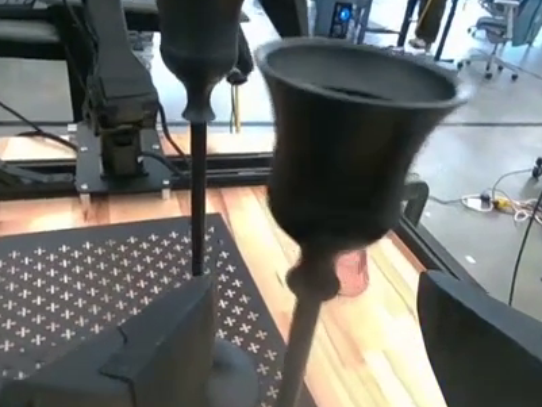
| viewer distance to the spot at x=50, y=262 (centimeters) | 31 |
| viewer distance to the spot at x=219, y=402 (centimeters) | 23 |
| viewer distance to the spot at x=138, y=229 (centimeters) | 35 |
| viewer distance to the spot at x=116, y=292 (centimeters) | 29 |
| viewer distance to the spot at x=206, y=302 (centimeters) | 9 |
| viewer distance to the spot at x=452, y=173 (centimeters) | 276 |
